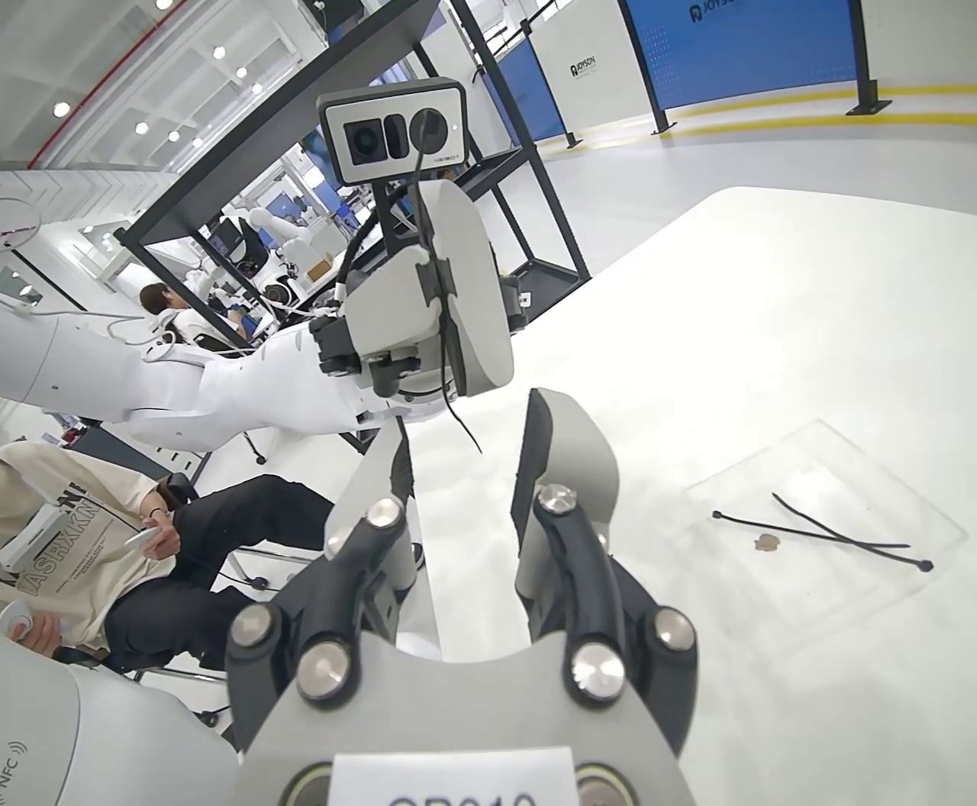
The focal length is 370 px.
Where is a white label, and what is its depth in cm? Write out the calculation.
Location: (540, 776)
Edge pixels: (332, 776), (575, 776)
Size in the image = 575 - 332 = 243 px
Real size ≈ 3.4 cm
Depth = focal length * real size / size in the image = 370 * 3.4 / 243 = 5.2 cm
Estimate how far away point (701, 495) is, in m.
0.262
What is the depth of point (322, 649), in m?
0.061
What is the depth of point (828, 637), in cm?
18.0
